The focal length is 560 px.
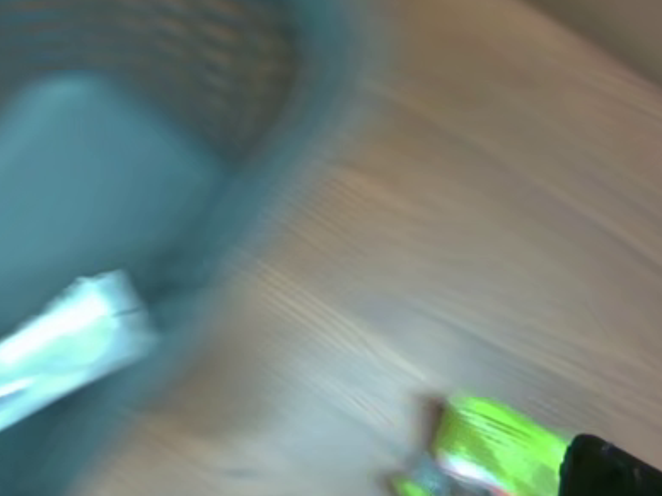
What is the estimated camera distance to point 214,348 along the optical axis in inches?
18.76

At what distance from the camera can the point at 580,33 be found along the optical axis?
61.1cm

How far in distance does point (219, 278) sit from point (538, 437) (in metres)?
0.292

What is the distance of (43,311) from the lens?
16.84 inches

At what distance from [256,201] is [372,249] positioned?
116 mm

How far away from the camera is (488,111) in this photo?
574 millimetres

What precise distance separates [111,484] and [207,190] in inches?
10.36

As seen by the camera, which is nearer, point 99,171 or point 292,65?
point 99,171

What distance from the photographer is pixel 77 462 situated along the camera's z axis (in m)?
0.433

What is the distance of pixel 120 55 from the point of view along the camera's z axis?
0.514 m

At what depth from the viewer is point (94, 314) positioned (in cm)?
42.4

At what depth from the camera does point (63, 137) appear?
463mm

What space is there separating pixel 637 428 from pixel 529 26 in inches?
15.88

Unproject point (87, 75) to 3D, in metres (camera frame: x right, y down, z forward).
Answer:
(-0.219, -0.156, 0.480)

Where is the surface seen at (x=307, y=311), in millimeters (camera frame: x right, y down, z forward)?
(-22, 57, 499)

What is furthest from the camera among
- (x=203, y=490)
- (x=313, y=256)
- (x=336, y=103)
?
(x=336, y=103)

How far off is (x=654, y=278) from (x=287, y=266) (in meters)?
0.349

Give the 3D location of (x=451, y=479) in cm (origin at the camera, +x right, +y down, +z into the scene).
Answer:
(9.8, 19.1, 46.4)

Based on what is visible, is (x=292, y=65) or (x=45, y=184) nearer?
(x=45, y=184)

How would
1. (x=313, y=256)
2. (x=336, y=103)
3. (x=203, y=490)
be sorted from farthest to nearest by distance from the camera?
(x=336, y=103) → (x=313, y=256) → (x=203, y=490)

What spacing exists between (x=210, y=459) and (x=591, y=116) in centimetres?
49.3

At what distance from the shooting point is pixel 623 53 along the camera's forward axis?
0.611m
